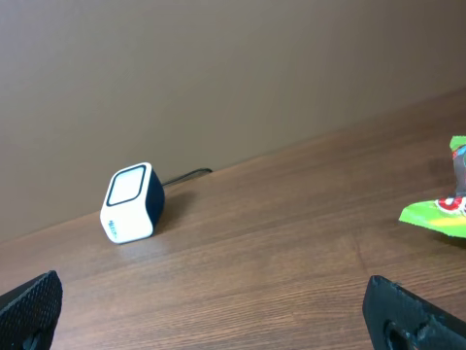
what sideways move puts the gripper in line with the white barcode scanner?
130 millimetres left
How much does the wrist need to advance for the fingertips to be even with the white barcode scanner?
361 millimetres
